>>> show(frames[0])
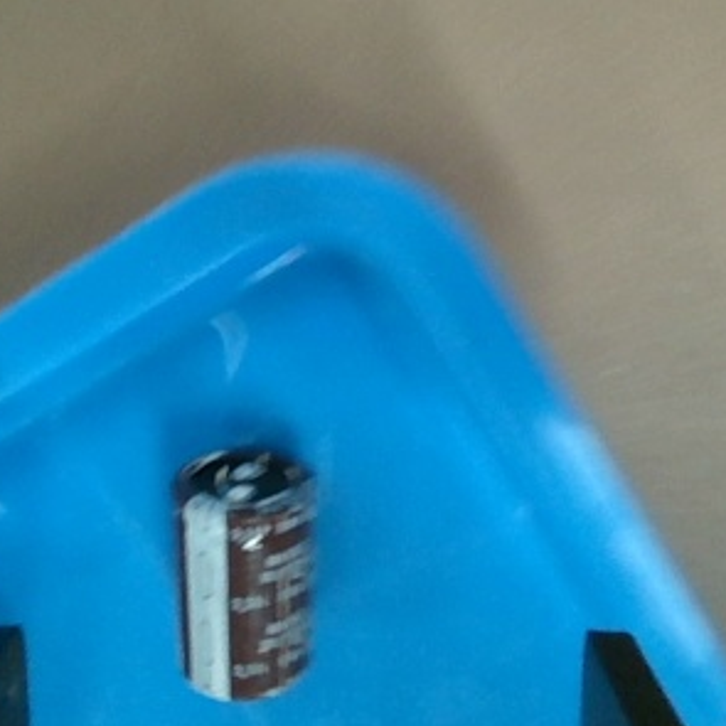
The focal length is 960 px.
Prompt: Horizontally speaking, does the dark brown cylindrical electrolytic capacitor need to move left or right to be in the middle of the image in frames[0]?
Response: right

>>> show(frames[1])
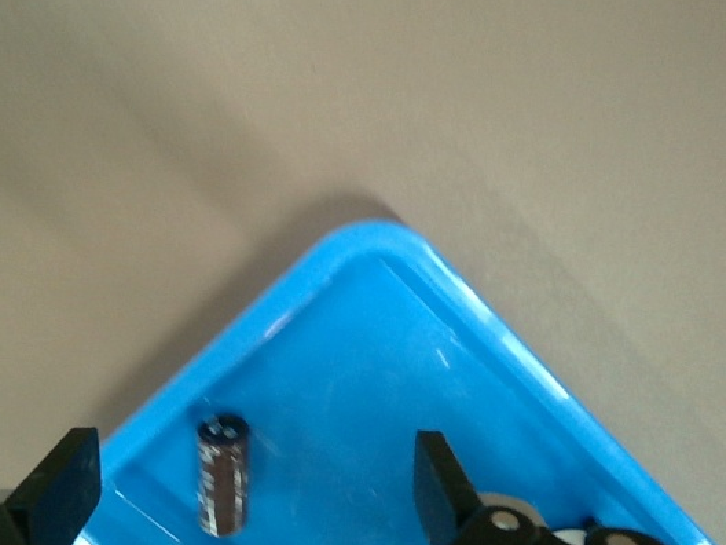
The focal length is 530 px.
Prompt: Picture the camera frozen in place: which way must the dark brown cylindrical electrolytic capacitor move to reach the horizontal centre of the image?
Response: right

